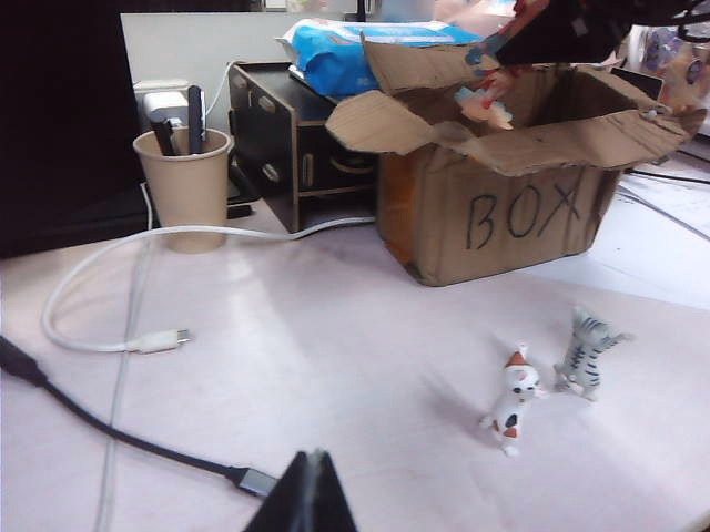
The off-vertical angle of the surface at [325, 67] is 5 degrees.
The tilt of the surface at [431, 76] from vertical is 57 degrees.
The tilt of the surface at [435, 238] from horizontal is 89 degrees.
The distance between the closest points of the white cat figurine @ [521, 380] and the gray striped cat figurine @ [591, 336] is 5 cm.
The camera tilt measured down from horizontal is 32 degrees.
